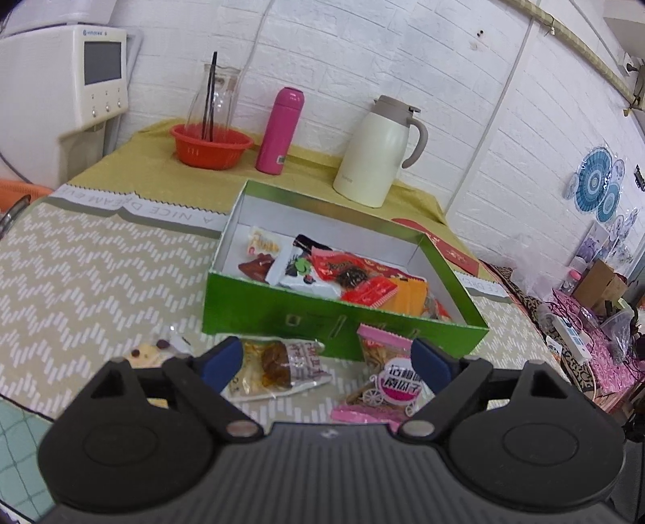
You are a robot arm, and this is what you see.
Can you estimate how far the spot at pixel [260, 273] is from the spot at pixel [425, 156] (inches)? approximately 26.2 in
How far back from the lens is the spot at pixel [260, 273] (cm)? approximately 28.3 cm
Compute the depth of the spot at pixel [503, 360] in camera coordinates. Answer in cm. approximately 37.1 cm
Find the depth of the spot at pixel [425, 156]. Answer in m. approximately 0.770 m
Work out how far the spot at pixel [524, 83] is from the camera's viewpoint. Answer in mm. approximately 645 mm
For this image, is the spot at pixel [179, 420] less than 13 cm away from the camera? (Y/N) Y
